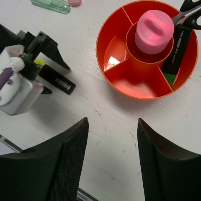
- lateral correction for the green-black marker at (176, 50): right
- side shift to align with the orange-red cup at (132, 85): right 2.9cm
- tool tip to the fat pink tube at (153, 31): 10.7cm
